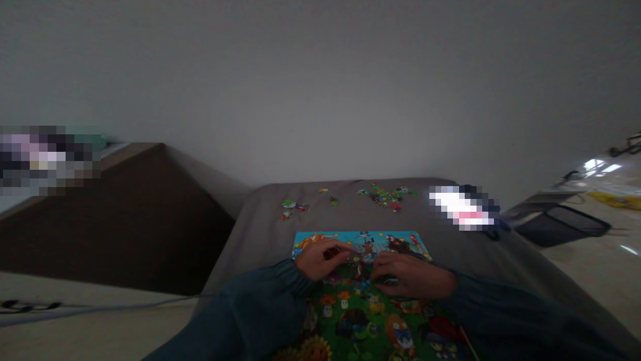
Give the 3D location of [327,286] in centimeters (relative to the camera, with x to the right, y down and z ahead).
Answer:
(1.4, 26.6, 30.5)

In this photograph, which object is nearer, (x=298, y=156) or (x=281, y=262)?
(x=281, y=262)

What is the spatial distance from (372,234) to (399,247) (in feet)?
0.222

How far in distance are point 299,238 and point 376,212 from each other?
228 mm

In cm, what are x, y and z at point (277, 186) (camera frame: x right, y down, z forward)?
(-14.9, 3.0, 58.0)

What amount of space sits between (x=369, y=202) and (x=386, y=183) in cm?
13.4

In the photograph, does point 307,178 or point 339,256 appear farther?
point 307,178

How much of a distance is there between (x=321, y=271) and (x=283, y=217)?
0.717 ft

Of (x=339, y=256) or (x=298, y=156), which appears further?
(x=298, y=156)

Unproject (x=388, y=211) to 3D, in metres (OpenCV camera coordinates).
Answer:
(0.195, 0.116, 0.458)

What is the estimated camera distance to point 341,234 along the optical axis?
1.323 ft

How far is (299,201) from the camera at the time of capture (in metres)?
0.506

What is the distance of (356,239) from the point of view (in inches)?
15.21

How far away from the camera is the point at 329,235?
1.328 ft

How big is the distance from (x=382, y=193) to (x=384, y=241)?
0.205 m

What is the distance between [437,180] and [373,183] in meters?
0.228

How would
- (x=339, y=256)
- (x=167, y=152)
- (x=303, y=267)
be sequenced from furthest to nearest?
1. (x=167, y=152)
2. (x=339, y=256)
3. (x=303, y=267)

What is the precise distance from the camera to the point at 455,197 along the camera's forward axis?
1.481 ft

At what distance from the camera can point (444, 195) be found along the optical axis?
1.530 feet

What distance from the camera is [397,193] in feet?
1.699

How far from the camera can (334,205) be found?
1.595ft

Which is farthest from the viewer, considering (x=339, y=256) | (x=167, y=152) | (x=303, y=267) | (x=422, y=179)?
(x=422, y=179)

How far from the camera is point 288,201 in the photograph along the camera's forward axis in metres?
0.506
